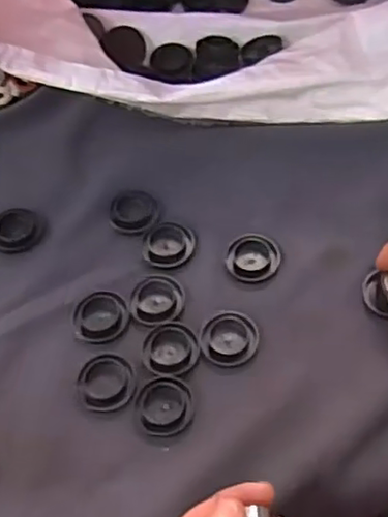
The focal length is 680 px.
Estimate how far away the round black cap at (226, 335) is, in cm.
39.5
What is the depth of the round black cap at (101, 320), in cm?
40.7
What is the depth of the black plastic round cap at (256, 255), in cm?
42.5
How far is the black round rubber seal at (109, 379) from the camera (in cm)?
38.2
